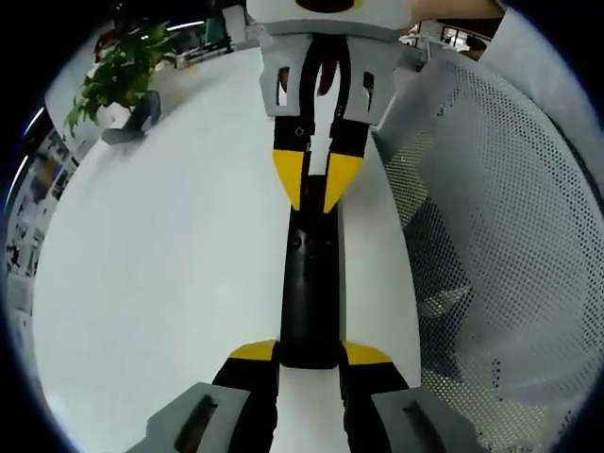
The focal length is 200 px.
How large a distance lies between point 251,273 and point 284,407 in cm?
10.3

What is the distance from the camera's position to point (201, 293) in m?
0.14

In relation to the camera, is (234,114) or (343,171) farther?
(234,114)

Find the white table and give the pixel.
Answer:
(171, 274)

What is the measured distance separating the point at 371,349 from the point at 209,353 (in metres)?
0.11

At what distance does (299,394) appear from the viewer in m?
0.11

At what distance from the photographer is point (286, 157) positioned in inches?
4.49

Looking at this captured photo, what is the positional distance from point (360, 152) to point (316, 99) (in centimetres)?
24.2

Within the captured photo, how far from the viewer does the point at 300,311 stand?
0.12 metres

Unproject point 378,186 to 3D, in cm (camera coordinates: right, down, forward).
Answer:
(6.4, -5.6, 17.9)

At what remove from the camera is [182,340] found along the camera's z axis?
0.395 feet

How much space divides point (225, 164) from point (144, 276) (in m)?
0.15

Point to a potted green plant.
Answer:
(118, 71)

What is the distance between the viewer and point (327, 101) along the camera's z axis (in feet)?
0.86

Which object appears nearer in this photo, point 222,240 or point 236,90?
point 222,240

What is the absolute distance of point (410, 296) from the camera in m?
0.13

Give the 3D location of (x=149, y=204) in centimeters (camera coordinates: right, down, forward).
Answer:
(-20.0, -4.9, 18.0)

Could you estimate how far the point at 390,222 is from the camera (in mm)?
162

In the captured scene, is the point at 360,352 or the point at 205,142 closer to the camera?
the point at 360,352
